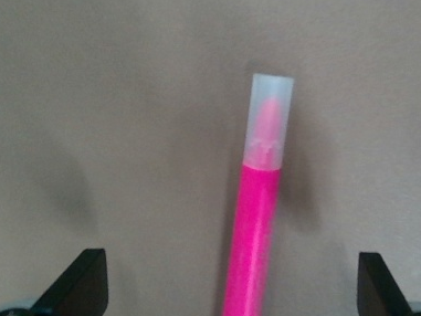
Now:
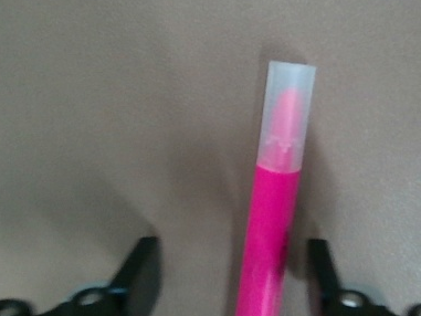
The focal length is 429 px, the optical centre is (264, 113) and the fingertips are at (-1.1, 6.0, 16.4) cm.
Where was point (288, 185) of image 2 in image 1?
[271, 181]
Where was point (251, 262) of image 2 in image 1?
[238, 248]
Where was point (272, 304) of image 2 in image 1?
[256, 287]
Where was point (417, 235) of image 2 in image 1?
[385, 226]
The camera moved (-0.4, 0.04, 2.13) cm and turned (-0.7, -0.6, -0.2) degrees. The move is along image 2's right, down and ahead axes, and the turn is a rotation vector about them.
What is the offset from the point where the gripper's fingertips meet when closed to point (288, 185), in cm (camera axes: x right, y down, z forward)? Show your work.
In image 1: (271, 181)
Lens distortion: small
Without the rotation = (271, 181) rotated by (0.7, 0.6, 0.2) degrees = (275, 176)
Parallax in x = 275 - 288 = -13 px
Pixels from centre = 275 - 264 = 11 px
Depth = (focal length * move right - pixels from centre * move ahead) / parallax = (429 * (-0.4) - 11 * 2.13) / (-13) = (-171.6 - 23.43) / (-13) = -195.03 / (-13) = 15.0 cm
Right of the camera = (x - centre x) * depth / focal length = (288 - 264) * 15.0 / 429 = 0.8 cm
Down from the camera = (y - centre y) * depth / focal length = (185 - 113) * 15.0 / 429 = 2.5 cm
From the fingertips = (right, down, depth) - fingertips = (0.8, 2.5, 15.0) - (-1.1, 6.0, 16.4) = (1.9, -3.5, -1.4) cm
Between the fingers? no
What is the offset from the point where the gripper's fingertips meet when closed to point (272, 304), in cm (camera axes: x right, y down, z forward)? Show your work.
In image 1: (256, 287)
Lens distortion: small
Without the rotation = (256, 287) rotated by (0.7, 0.6, 0.2) degrees = (260, 281)
Parallax in y = 281 - 304 = -23 px
Pixels from centre = 281 - 113 = 168 px
Depth = (focal length * move down - pixels from centre * move ahead) / parallax = (429 * 0.04 - 168 * 2.13) / (-23) = (17.16 - 357.84) / (-23) = -340.68 / (-23) = 14.8 cm
Right of the camera = (x - centre x) * depth / focal length = (272 - 264) * 14.8 / 429 = 0.3 cm
Down from the camera = (y - centre y) * depth / focal length = (304 - 113) * 14.8 / 429 = 6.6 cm
From the fingertips = (right, down, depth) - fingertips = (0.3, 6.6, 14.8) - (-1.1, 6.0, 16.4) = (1.4, 0.6, -1.6) cm
Between the fingers? yes
